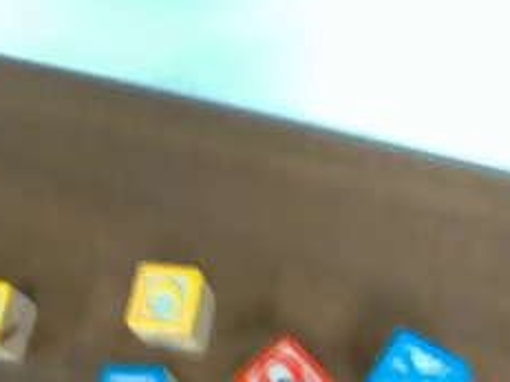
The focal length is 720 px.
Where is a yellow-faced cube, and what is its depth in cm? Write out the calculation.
Position in the image: (173, 301)
Edges: (131, 298), (213, 313)
Size in pixels = sqrt((213 - 131)^2 + (313 - 298)^2) = 83 px
Real size ≈ 3.8 cm
Distance from the camera = focal length * real size / size in pixels = 720 * 3.8 / 83 = 33.0 cm
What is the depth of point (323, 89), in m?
0.347
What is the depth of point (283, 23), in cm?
31.6
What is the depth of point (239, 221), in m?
0.363
